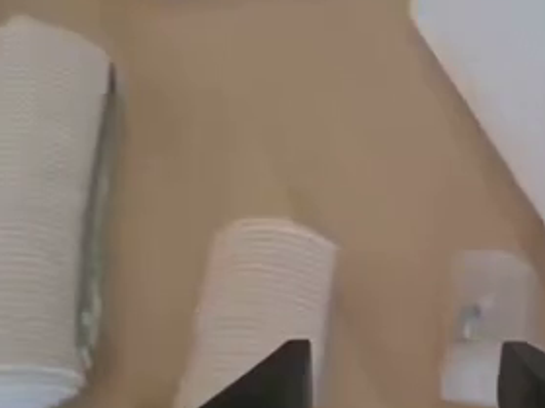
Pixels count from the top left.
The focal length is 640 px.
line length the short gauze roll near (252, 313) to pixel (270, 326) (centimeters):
0.8
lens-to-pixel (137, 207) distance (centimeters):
30.3
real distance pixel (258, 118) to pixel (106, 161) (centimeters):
7.6
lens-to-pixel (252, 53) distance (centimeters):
33.8
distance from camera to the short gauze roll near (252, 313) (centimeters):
23.6
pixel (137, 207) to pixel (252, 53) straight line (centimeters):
10.2
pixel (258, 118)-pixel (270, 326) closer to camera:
pixel (270, 326)
